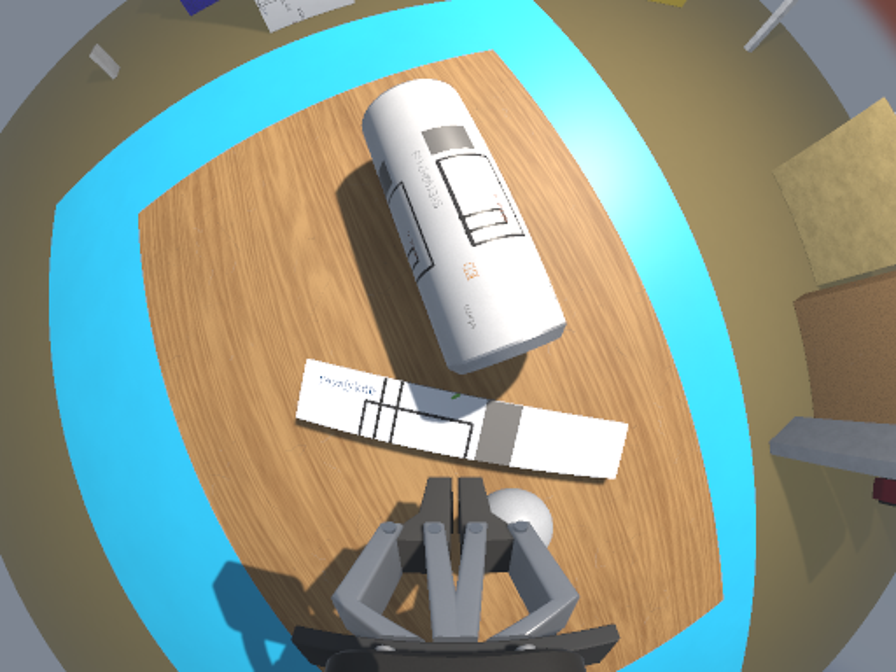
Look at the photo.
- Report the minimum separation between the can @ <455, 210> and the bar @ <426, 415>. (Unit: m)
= 0.013
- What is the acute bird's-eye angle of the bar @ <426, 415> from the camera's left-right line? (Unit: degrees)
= 12
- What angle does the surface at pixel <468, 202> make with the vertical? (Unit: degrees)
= 87
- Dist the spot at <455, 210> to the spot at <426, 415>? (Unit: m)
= 0.092
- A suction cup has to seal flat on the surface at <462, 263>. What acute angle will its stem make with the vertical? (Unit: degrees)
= 20
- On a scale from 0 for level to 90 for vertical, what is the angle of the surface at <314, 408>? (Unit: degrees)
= 0
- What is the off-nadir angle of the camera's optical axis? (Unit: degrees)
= 5
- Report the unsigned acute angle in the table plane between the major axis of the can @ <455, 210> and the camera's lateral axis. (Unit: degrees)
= 70
